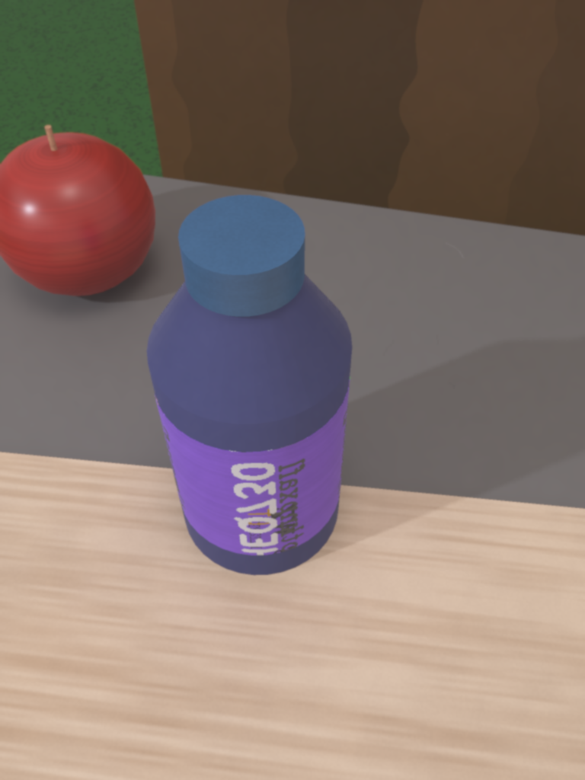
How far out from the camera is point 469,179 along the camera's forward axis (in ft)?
1.959

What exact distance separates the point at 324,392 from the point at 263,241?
4.3 cm

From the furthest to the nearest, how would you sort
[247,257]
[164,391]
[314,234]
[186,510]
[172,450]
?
[314,234] > [186,510] > [172,450] > [164,391] > [247,257]

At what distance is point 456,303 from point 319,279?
65 millimetres

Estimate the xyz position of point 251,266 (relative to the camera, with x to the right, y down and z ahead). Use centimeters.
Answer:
(-0.9, -2.8, 16.6)

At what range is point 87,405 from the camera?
0.991ft

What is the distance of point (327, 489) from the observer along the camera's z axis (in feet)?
0.752

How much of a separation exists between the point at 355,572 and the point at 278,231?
5.08 inches

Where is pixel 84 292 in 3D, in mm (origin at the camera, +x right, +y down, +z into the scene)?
(-92, -43, 324)

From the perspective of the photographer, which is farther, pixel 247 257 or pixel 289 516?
pixel 289 516

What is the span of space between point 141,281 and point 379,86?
305 millimetres

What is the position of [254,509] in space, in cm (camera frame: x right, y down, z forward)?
(-1.1, 3.6, 21.7)

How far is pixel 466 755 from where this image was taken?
8.43 inches

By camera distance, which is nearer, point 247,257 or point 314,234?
point 247,257

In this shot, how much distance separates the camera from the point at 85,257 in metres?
0.304

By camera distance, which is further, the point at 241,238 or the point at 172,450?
the point at 172,450

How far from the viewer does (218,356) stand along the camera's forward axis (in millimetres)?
180

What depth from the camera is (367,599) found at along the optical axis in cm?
24.5

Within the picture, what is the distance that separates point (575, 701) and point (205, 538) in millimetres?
126

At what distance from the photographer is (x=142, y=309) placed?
1.109 feet

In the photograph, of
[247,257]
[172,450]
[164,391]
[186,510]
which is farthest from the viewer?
[186,510]

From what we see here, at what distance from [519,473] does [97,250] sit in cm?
19.2

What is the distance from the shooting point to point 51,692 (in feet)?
0.742
